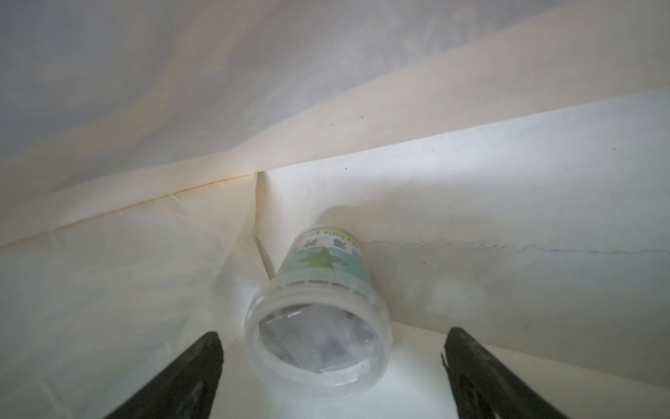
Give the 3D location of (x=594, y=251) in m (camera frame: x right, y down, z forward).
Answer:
(0.122, 0.019, 0.109)

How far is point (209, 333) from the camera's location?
0.089 meters

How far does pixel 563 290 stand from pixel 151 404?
166 millimetres

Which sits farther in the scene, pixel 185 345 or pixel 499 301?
pixel 185 345

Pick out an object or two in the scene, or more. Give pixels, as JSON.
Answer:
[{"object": "teal-labelled seed jar", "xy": [326, 276]}]

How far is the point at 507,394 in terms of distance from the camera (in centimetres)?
6.3

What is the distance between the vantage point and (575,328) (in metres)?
0.107

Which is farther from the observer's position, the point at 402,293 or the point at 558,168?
the point at 402,293

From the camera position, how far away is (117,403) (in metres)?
0.130

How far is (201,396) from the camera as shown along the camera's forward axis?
0.082m

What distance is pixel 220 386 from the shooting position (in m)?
0.167

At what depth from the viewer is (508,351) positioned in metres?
0.117

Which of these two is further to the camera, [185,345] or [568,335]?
[185,345]

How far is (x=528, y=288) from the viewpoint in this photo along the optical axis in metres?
0.120

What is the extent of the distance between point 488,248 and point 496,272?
0.042ft

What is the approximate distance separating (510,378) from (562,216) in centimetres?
8.6

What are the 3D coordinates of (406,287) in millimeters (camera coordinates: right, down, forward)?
(47, 48, 152)

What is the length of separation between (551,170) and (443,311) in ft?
0.287
